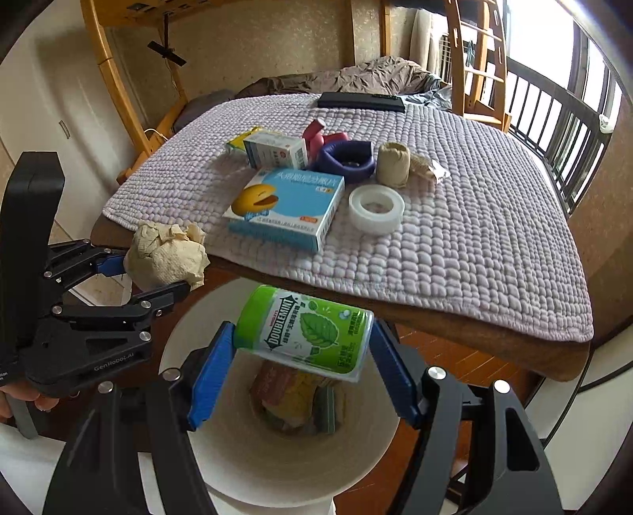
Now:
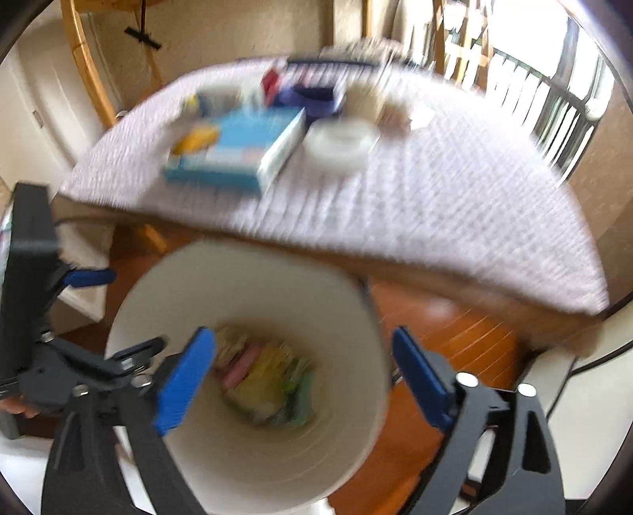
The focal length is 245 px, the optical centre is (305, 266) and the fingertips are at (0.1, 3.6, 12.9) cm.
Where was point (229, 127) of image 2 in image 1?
[283, 188]
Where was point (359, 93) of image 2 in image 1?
[389, 160]
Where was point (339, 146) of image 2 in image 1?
[375, 209]
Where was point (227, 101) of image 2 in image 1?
[274, 155]
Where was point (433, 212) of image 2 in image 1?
[449, 264]
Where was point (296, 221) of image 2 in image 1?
[344, 273]
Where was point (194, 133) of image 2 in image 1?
[251, 190]
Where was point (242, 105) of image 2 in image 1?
[291, 164]
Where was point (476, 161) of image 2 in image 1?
[488, 210]
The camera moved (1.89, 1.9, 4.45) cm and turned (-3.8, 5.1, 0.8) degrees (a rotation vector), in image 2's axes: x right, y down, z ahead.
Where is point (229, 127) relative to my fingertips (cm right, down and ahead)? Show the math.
Match in image 1: (283, 188)
Lens distortion: too large to triangulate
Depth ≈ 15.9 cm
Right of the camera ≈ -5.8 cm
Down from the camera ≈ -10.6 cm
Offset = (right, down, depth) − fingertips = (-5.8, -10.6, 15.9) − (0.1, 3.6, 12.9) = (-5.9, -14.2, 3.0) cm
Between the fingers? no
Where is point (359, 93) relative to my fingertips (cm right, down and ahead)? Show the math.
Match in image 1: (389, 160)
Lens distortion: too large to triangulate
Depth ≈ 16.0 cm
Right of the camera ≈ 4.4 cm
Down from the camera ≈ -14.1 cm
Offset = (right, down, depth) − fingertips = (4.4, -14.1, 16.0) − (0.1, 3.6, 12.9) = (4.3, -17.7, 3.1) cm
Between the fingers? no
